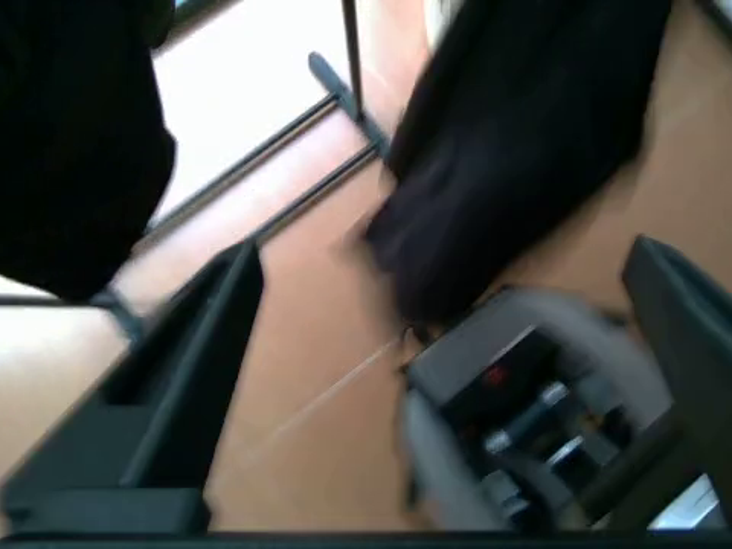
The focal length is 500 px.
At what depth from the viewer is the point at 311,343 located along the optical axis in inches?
48.13

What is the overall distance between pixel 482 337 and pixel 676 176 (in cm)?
75.3

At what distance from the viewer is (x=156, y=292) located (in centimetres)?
123.0

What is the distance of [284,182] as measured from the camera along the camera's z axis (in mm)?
1256

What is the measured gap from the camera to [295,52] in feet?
4.199

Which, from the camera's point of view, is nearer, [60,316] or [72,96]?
[72,96]

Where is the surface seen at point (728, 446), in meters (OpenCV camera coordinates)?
(0.107, 0.051, 0.136)

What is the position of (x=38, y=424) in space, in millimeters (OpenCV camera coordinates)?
(-746, 345, 1201)

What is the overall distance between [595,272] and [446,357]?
528 mm

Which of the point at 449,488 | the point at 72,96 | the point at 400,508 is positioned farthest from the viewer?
the point at 400,508

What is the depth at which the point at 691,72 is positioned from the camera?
1.252 meters

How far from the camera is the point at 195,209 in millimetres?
1245

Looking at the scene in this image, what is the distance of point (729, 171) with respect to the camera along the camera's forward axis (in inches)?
48.43

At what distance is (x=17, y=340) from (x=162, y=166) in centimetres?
89.3

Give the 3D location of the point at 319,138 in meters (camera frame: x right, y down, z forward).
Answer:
(-0.114, -0.344, 1.265)

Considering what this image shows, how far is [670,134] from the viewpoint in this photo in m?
1.236

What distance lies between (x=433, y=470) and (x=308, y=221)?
65.0 centimetres

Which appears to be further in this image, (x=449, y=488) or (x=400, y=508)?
(x=400, y=508)

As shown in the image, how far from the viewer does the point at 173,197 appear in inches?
48.95

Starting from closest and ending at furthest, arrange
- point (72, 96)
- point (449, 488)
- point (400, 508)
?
point (72, 96), point (449, 488), point (400, 508)

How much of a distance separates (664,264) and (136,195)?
1.723 feet

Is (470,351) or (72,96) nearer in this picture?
(72,96)

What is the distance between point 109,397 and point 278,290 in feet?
3.589
